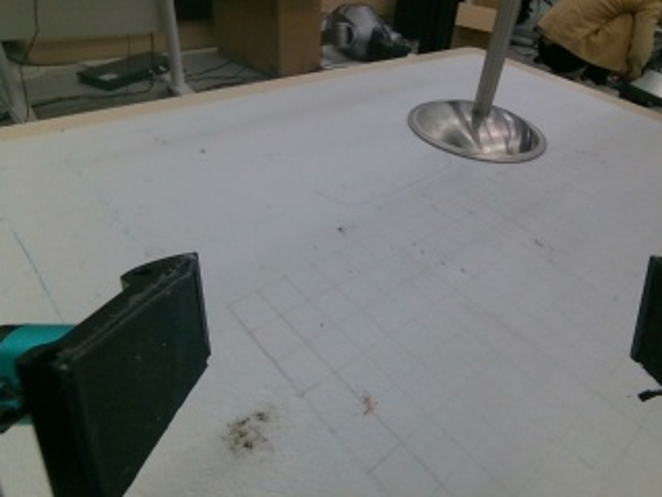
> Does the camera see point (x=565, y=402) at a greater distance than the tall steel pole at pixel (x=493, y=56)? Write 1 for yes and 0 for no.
0
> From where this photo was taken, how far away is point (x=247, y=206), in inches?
It's 13.3 inches away.
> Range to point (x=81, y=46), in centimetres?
It's about 210.4 centimetres away.
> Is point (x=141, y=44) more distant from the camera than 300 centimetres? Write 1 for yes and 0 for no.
0
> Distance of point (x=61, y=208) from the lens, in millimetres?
Approximately 323 millimetres.
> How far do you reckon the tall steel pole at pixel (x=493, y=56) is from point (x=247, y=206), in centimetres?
Around 28.8 centimetres, point to point.
